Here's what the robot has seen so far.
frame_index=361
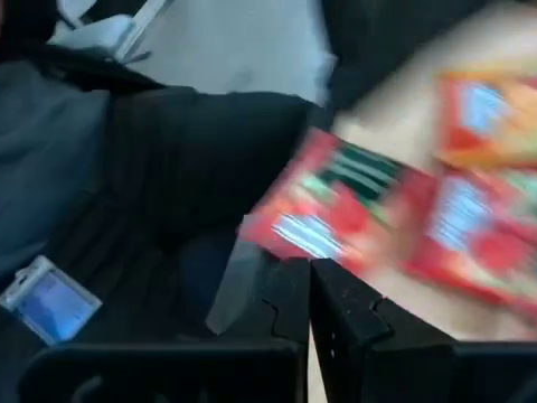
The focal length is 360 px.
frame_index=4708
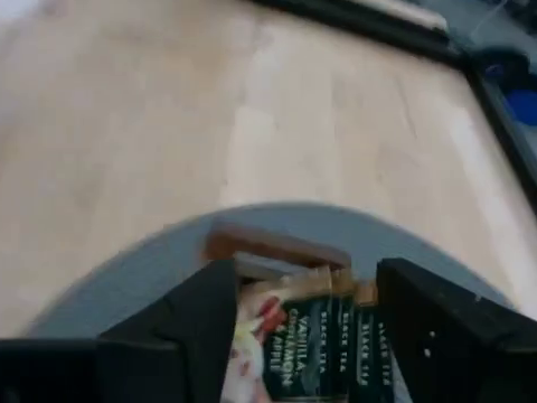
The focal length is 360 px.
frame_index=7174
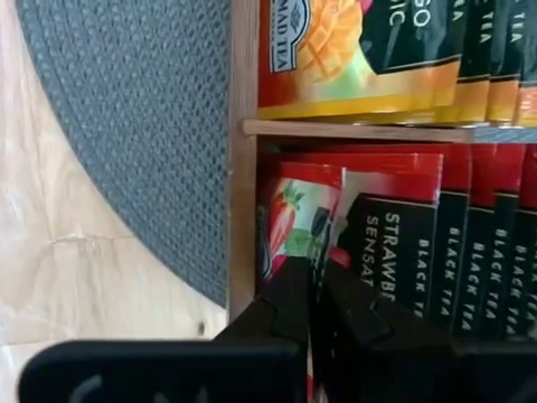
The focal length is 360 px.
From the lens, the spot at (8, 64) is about 5.5 in away.
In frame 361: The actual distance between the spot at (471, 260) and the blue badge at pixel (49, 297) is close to 19.0 in.
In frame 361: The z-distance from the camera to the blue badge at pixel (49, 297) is 18.0 in.
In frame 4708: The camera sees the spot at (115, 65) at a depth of 12.3 in.
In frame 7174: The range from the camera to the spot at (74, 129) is 5.7 in.
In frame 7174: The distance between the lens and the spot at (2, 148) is 5.6 in.
